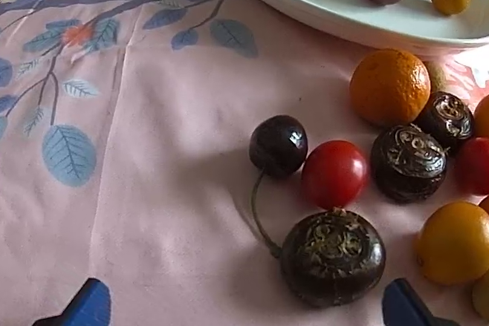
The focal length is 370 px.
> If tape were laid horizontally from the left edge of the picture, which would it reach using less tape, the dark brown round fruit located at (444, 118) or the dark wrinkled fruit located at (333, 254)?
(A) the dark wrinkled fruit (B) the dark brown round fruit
A
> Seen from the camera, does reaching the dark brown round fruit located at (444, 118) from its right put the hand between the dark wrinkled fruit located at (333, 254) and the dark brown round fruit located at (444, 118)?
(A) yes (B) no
B
